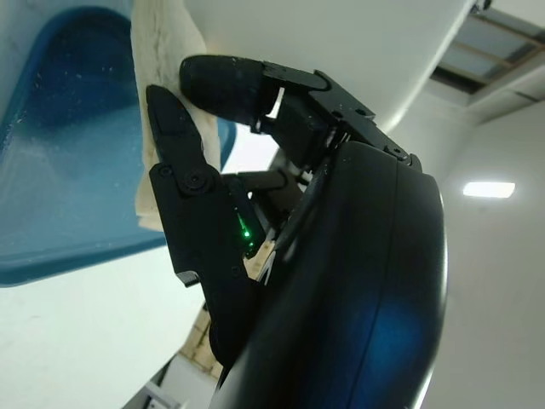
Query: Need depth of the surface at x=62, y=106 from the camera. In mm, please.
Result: Roughly 140 millimeters.
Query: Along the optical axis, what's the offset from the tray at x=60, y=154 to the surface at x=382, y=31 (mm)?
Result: Roughly -38 millimeters.
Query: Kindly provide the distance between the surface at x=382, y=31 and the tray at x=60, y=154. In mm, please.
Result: Roughly 187 millimeters.
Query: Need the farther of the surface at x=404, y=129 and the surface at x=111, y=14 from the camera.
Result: The surface at x=404, y=129.
